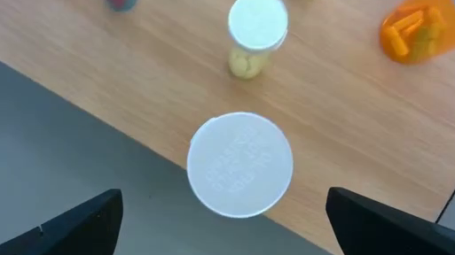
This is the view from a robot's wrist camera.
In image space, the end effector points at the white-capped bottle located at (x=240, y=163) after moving up.
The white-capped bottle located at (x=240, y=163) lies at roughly 11.9 centimetres from the camera.
